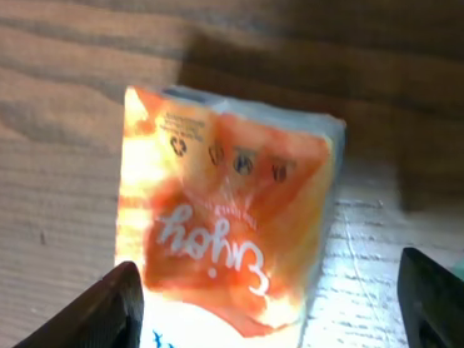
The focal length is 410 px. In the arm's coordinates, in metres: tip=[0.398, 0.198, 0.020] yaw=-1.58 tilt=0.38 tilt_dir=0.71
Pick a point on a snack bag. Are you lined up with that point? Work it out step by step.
Snack bag: pixel (230, 163)
Spot straight below the gripper: (258, 292)
Offset right in the picture ≈ -0.006 m
Offset up in the picture ≈ 0.031 m
Picture right, in the arm's axes = (cos(yaw), sin(yaw)) = (cos(-1.58), sin(-1.58)) = (-0.009, -1.000)
Picture up, in the arm's axes = (-sin(yaw), cos(yaw)) = (1.000, -0.009)
Move = offset right × picture right + offset up × picture up = -0.006 × (-0.009, -1.000) + 0.031 × (1.000, -0.009) = (0.031, 0.006) m
Target = tip + move = (0.398, 0.198) + (0.031, 0.006) = (0.429, 0.204) m
Distance to move = √(0.031² + 0.006²) = 0.032 m
Lined up (within 0.02 m)? 0.032 ≥ 0.02, so no
